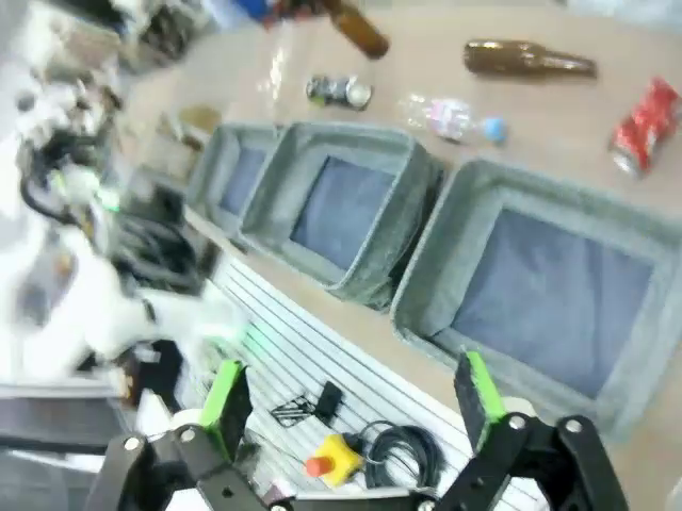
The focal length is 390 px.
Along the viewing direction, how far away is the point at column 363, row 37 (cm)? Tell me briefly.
The estimated depth of the point at column 363, row 37 from the camera is 60.9 cm.
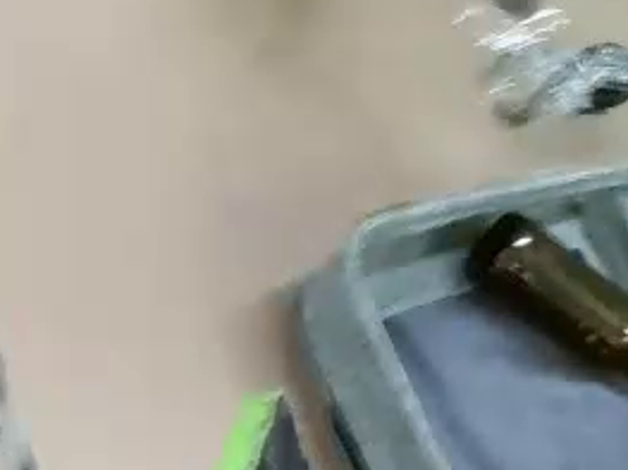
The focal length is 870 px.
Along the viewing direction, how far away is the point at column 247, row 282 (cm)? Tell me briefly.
The estimated depth of the point at column 247, row 282 from the camera is 48.9 cm.
